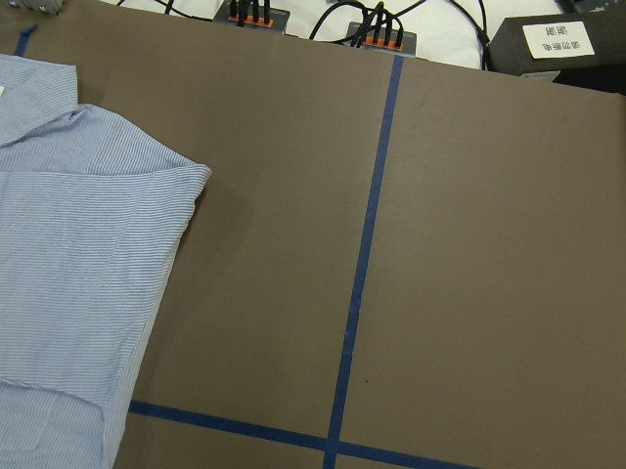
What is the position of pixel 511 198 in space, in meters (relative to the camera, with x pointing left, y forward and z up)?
(-0.197, 0.453, 0.034)

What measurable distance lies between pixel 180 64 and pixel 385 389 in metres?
0.389

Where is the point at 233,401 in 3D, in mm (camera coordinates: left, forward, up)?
(70, 390, -145)

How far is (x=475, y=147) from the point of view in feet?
1.535

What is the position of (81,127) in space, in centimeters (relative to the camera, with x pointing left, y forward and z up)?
(23.6, 45.9, 10.8)

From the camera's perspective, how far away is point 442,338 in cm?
41.1

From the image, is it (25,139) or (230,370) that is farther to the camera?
(25,139)

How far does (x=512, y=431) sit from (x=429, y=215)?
0.673 feet

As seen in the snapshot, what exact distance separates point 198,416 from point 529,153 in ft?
1.342

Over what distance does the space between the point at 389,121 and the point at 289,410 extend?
300 mm

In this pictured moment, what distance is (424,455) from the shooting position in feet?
1.255

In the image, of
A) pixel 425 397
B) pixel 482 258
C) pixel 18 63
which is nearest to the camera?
pixel 425 397

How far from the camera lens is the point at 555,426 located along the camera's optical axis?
0.393 metres

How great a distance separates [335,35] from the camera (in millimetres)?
615

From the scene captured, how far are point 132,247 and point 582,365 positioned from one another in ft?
1.402

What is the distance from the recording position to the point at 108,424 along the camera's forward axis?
1.207ft

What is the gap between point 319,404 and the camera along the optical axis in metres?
0.391

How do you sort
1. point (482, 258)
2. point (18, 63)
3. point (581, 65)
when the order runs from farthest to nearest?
point (581, 65) > point (18, 63) > point (482, 258)

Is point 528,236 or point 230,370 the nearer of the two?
point 230,370

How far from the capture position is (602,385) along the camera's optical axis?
0.404 meters

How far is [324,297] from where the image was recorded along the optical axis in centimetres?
41.8

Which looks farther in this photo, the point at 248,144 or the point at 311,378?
the point at 248,144

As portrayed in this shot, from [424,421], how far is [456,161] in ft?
0.826
